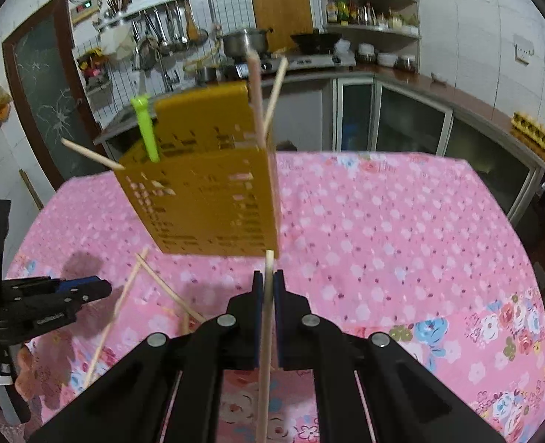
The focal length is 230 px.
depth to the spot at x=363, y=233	25.5 cm.
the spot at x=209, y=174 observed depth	17.5 cm.
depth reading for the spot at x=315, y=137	127.6 cm.
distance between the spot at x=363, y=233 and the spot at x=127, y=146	108.8 cm.
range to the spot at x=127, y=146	88.5 cm.
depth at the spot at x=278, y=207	24.5 cm.
